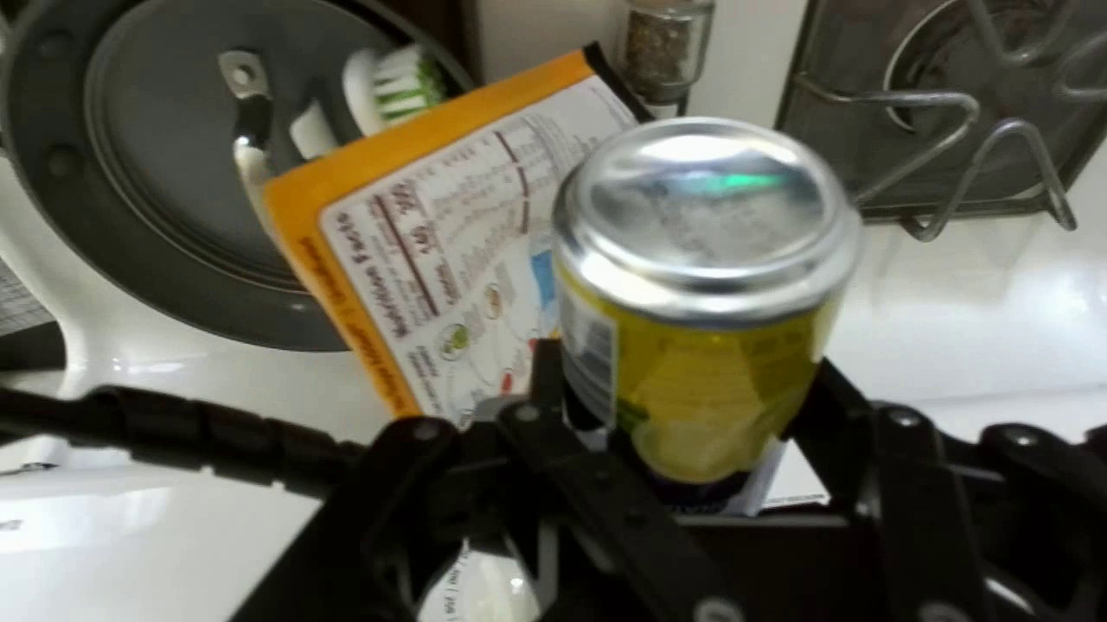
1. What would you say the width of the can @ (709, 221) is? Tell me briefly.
Just about 5.2 centimeters.
